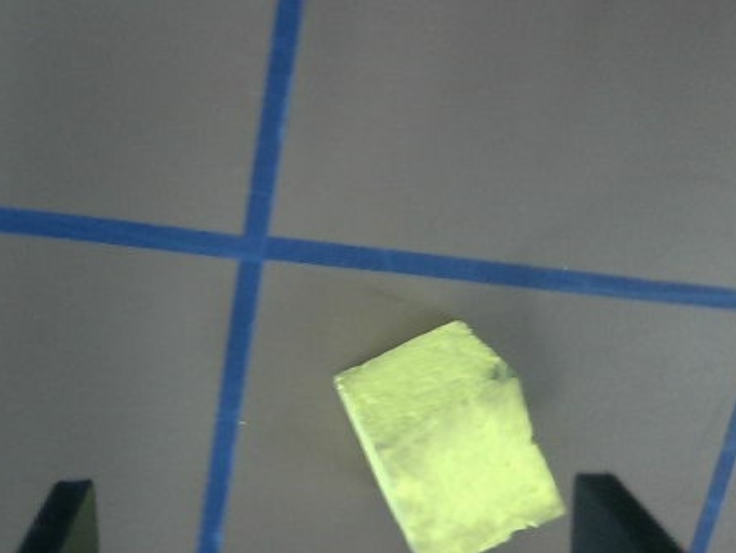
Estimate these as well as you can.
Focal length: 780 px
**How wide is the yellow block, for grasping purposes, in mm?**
around 61 millimeters

